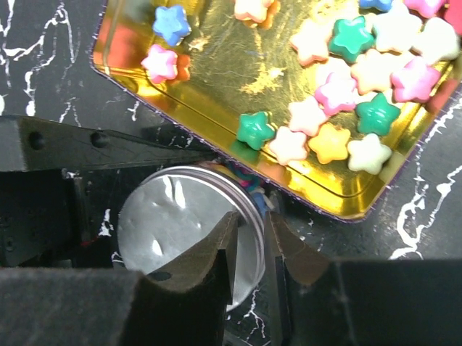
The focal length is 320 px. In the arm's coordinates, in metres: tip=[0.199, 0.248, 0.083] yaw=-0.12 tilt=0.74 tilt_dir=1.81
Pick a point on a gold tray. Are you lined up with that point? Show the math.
Gold tray: pixel (246, 77)
Spot straight below the gripper: (252, 215)
Offset right in the image ~ -0.023 m
Offset up in the image ~ 0.072 m
Image right, in the arm's axes = (cos(yaw), sin(yaw)) = (cos(-0.12), sin(-0.12)) = (0.993, -0.120)
Image up, in the arm's axes = (-sin(yaw), cos(yaw)) = (0.120, 0.993)
Move = offset right * image right + offset up * image up = -0.023 * (0.993, -0.120) + 0.072 * (0.120, 0.993) = (-0.014, 0.074) m
Goal = tip + move = (0.199, 0.248) + (-0.014, 0.074) = (0.185, 0.322) m
Length of the move = sqrt((-0.014)**2 + 0.074**2) = 0.075 m
Lined up (within 0.02 m)? 0.075 >= 0.02, so no
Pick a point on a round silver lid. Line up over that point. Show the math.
Round silver lid: pixel (175, 207)
Spot straight below the gripper: (252, 215)
Offset right in the image ~ -0.041 m
Offset up in the image ~ 0.002 m
Image right, in the arm's axes = (cos(yaw), sin(yaw)) = (cos(-0.12), sin(-0.12)) = (0.993, -0.120)
Image up, in the arm's axes = (-sin(yaw), cos(yaw)) = (0.120, 0.993)
Move = offset right * image right + offset up * image up = -0.041 * (0.993, -0.120) + 0.002 * (0.120, 0.993) = (-0.040, 0.007) m
Goal = tip + move = (0.199, 0.248) + (-0.040, 0.007) = (0.159, 0.255) m
Length of the move = sqrt((-0.040)**2 + 0.007**2) = 0.041 m
Lined up before the move (within 0.02 m)? 0.041 >= 0.02, so no
